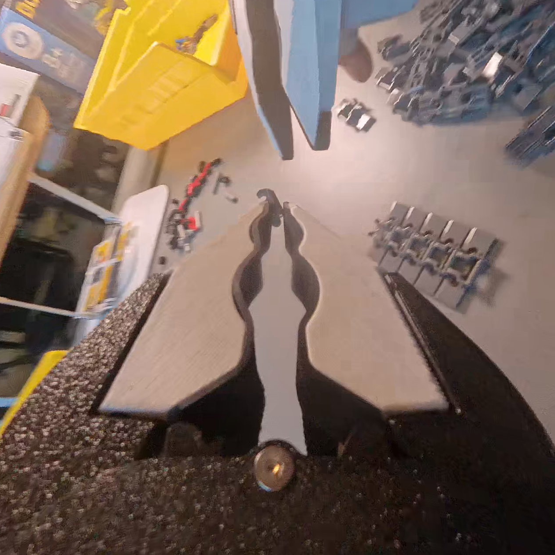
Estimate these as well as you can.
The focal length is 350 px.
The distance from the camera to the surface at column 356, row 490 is 0.053m.
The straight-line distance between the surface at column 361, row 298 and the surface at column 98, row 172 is 1.273m.
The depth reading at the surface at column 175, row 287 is 0.093m.
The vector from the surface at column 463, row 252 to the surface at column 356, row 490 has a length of 0.144m.
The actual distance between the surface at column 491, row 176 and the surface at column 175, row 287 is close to 0.159m.
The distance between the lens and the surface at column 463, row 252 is 0.167m.
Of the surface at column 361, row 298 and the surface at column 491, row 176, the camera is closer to the surface at column 361, row 298.
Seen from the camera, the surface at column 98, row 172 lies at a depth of 1.149m.
